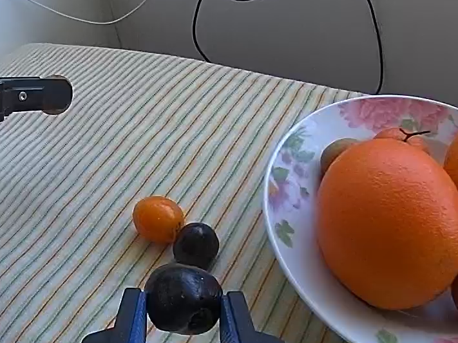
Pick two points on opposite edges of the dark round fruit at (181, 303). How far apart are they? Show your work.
Physical span ≈ 2.1 cm
Edge pixels: (177, 332), (187, 265)
Span in pixels = √((187 − 177)² + (332 − 265)²) = 68 px
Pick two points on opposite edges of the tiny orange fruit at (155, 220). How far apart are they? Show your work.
Physical span ≈ 2.4 cm
Edge pixels: (147, 239), (167, 198)
Span in pixels = √((167 − 147)² + (239 − 198)²) = 46 px
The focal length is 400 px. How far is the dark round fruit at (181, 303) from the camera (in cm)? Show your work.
Distance from the camera = focal length × physical span ÷ span in pixels = 400 × 2.1 ÷ 68 = 12.4 cm
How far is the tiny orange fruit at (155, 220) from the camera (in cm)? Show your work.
Distance from the camera = focal length × physical span ÷ span in pixels = 400 × 2.4 ÷ 46 = 20.9 cm
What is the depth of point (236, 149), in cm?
25.5
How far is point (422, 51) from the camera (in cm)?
37.7
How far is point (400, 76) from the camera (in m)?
0.416
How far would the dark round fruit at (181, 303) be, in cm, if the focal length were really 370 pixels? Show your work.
Distance from the camera = focal length × physical span ÷ span in pixels = 370 × 2.1 ÷ 68 = 11.4 cm
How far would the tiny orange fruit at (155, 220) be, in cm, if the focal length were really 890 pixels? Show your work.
Distance from the camera = focal length × physical span ÷ span in pixels = 890 × 2.4 ÷ 46 = 46.4 cm
